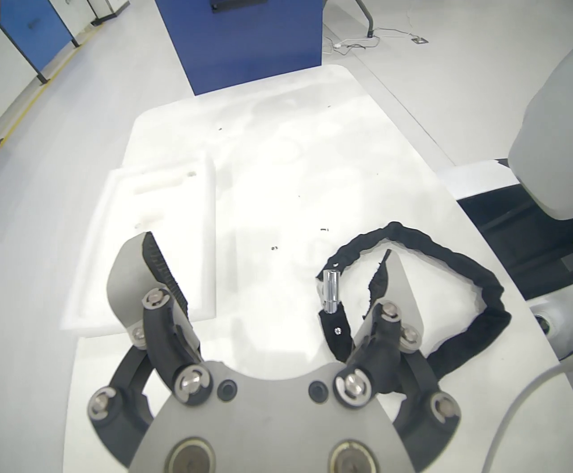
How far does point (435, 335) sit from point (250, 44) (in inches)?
29.28

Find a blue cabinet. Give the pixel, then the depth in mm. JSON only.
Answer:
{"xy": [247, 40], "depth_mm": 539}

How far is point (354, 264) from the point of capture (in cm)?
29.1

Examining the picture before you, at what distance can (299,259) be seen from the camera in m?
0.306

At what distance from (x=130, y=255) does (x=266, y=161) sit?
365mm

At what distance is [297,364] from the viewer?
240 millimetres

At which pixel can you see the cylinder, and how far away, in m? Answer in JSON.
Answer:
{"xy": [329, 290], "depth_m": 0.243}

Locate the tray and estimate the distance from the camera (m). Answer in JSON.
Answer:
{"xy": [148, 215], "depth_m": 0.352}

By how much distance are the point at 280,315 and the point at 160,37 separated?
4.001 m

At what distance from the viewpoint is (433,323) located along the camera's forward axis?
0.239 m

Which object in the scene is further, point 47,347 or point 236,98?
point 47,347

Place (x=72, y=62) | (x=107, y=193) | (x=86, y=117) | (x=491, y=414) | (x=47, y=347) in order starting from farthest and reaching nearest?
(x=72, y=62) → (x=86, y=117) → (x=47, y=347) → (x=107, y=193) → (x=491, y=414)

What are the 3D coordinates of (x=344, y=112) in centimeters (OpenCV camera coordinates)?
(15.6, -28.1, 46.2)

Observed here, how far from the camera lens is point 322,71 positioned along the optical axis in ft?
1.844

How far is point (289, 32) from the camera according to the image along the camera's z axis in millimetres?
530

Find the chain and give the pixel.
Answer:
[477, 271]

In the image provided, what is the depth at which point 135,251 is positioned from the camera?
9.7cm

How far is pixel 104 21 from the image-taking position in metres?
3.866

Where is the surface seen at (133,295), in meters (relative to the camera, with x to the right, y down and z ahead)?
(-0.059, 0.023, 0.088)

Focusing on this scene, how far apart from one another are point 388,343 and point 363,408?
2.9cm

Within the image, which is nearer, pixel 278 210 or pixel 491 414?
pixel 491 414
